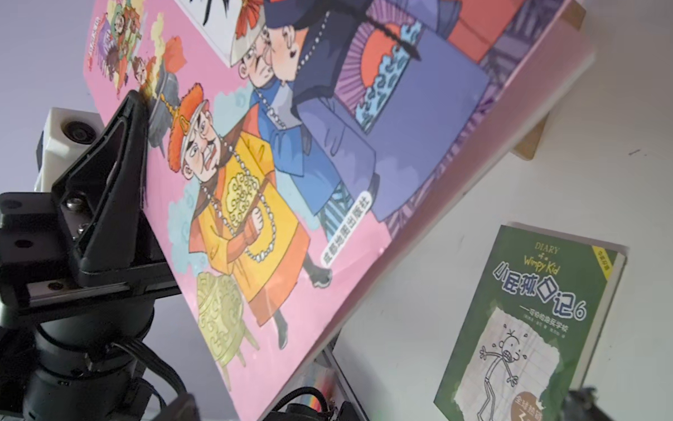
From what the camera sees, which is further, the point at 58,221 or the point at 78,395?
the point at 78,395

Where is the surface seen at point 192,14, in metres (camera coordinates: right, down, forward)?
(-0.065, -0.084, 0.178)

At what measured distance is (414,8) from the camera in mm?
91

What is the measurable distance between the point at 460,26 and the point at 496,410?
36.7 cm

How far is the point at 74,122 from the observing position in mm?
271

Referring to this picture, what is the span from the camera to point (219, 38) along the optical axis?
0.162 metres

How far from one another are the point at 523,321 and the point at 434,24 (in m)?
0.344

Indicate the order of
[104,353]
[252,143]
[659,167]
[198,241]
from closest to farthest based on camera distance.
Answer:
[252,143] < [198,241] < [104,353] < [659,167]

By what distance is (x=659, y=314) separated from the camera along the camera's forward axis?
0.252 metres

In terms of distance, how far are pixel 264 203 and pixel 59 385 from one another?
0.709 ft

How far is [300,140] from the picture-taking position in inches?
4.87

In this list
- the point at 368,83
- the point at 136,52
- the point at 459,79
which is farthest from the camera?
the point at 136,52

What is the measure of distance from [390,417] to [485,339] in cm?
19.5

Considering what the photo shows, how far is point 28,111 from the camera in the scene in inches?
27.10

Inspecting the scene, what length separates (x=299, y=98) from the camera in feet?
0.409

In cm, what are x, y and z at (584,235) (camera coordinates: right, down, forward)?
(23.3, 2.1, 32.9)

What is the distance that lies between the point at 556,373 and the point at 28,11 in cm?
89.1

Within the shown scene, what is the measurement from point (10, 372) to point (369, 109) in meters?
0.288

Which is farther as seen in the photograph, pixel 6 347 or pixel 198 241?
pixel 6 347

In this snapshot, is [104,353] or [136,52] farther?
[104,353]

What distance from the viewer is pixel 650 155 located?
29.6 cm

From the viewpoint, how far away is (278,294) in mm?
133

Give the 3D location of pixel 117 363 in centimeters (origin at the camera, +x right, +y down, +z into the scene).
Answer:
(-14.1, 9.3, 26.5)
